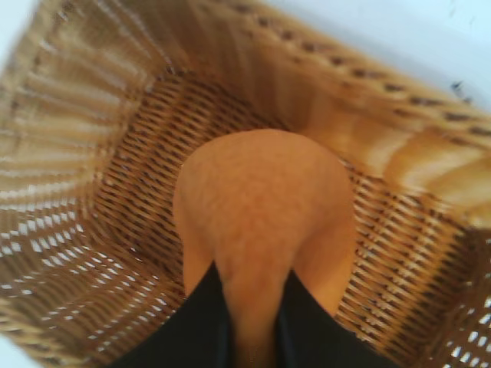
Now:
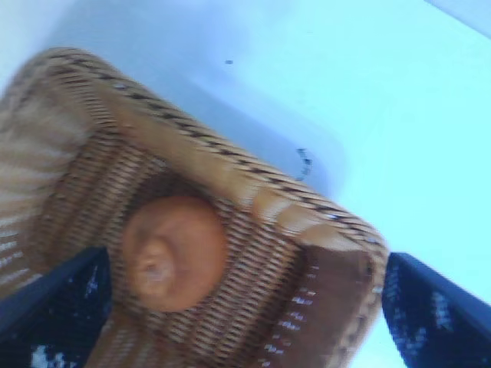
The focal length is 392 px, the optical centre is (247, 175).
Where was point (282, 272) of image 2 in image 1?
[435, 267]
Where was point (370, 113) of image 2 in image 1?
out of view
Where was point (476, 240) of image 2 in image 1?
out of view
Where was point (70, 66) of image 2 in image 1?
out of view
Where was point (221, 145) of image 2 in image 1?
[352, 61]
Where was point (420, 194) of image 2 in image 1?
out of view
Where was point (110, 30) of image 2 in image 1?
out of view
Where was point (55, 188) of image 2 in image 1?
[118, 147]
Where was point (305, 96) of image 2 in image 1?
out of view
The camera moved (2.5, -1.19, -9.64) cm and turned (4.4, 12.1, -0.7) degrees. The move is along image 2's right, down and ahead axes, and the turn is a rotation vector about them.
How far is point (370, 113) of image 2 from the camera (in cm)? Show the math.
Same point in image 1: out of view, so can't triangulate
Estimated depth ≈ 33.9 cm
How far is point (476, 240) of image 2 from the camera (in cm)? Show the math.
Same point in image 1: out of view, so can't triangulate
Estimated depth ≈ 33.5 cm
